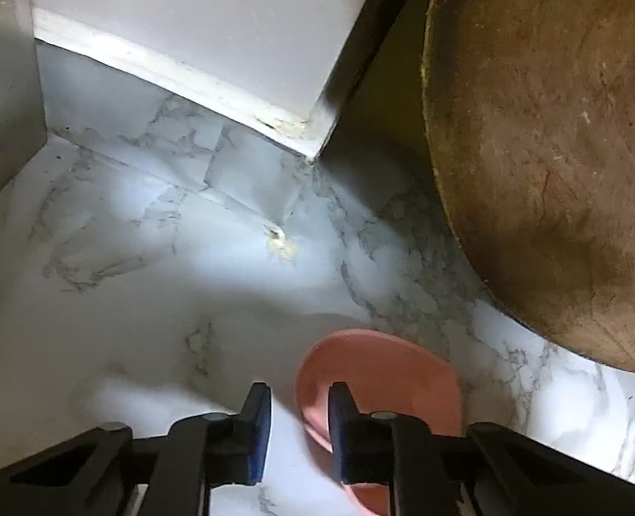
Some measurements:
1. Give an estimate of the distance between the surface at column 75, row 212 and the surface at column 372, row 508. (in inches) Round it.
I get 7 inches.
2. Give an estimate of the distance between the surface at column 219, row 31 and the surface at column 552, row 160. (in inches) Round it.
I get 5 inches.
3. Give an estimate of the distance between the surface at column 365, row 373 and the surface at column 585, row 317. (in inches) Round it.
I get 5 inches.
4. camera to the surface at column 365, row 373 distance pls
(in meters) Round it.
It's roughly 0.17 meters from the lens.
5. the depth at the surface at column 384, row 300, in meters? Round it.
The depth is 0.22 meters.
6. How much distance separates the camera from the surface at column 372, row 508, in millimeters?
About 163 millimeters from the camera.
